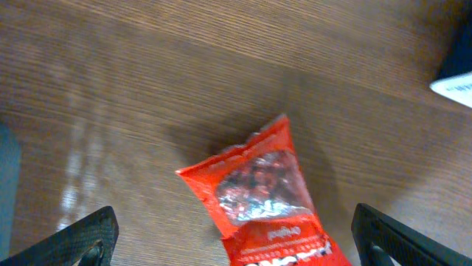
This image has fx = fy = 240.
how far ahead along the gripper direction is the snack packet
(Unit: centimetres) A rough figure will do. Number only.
10

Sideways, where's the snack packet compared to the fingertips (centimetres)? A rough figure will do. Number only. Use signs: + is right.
1

